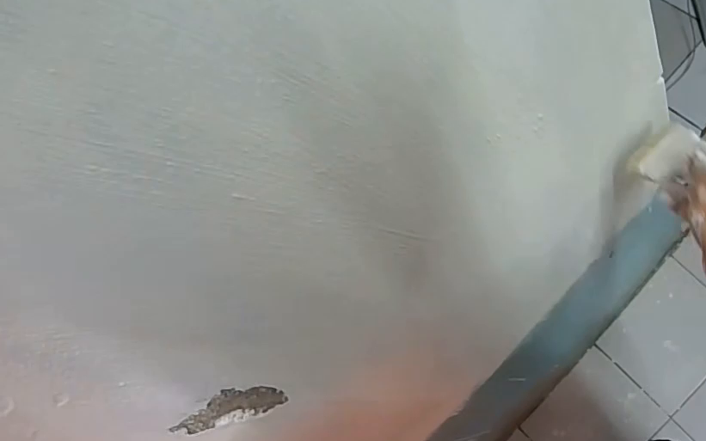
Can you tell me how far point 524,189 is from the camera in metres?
0.471

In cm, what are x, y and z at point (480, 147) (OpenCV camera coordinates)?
(9.4, -5.6, 38.8)

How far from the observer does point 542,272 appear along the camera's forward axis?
627 mm

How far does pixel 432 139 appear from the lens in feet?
1.157

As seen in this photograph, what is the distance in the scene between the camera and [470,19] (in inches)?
11.67

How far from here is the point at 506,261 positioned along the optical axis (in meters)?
0.544

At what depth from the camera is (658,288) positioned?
1.109m

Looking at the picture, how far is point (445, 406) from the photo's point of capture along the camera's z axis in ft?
2.377

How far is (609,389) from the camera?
110.8 centimetres

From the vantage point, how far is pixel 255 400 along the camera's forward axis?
0.414m

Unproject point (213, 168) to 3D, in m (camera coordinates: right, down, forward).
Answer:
(-0.070, -0.027, 0.259)

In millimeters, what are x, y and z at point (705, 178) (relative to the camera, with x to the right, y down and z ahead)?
(281, -45, 362)

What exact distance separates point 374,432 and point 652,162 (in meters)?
0.447

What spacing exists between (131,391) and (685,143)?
51.8 cm
